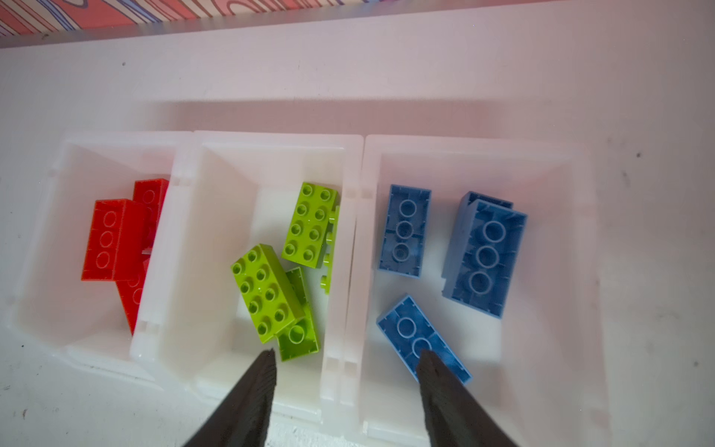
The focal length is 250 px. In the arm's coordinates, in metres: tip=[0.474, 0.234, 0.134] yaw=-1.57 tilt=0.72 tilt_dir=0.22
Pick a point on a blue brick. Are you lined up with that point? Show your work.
Blue brick: at (403, 323)
Where the gripper would land if lowered straight down: (354, 342)
Gap right in the image ≈ 0.028 m
Gap up in the image ≈ 0.002 m
Image right, in the arm's axes = (cos(yaw), sin(yaw)) = (cos(-1.57), sin(-1.57)) = (0.001, -1.000)
Image up, in the arm's axes = (-sin(yaw), cos(yaw)) = (1.000, 0.001)
Move = gap right × image right + gap up × image up = 0.028 × (0.001, -1.000) + 0.002 × (1.000, 0.001) = (0.002, -0.028) m
New position = tip + move = (0.474, 0.234) + (0.002, -0.028) = (0.476, 0.206) m
Distance to move = √(0.002² + (-0.028)²) = 0.028 m
Lined up (within 0.02 m)? 0.028 ≥ 0.02, so no
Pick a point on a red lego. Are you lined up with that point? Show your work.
Red lego: at (113, 258)
Where the gripper would land if lowered straight down: (354, 342)
Gap right in the image ≈ -0.203 m
Gap up in the image ≈ 0.048 m
Image right, in the arm's axes = (cos(yaw), sin(yaw)) = (cos(-1.57), sin(-1.57)) = (0.001, -1.000)
Image up, in the arm's axes = (-sin(yaw), cos(yaw)) = (1.000, 0.001)
Move = gap right × image right + gap up × image up = -0.203 × (0.001, -1.000) + 0.048 × (1.000, 0.001) = (0.048, 0.203) m
New position = tip + move = (0.474, 0.234) + (0.048, 0.203) = (0.522, 0.437) m
Distance to move = √(0.048² + 0.203²) = 0.209 m
Lined up (within 0.02 m)? 0.209 ≥ 0.02, so no
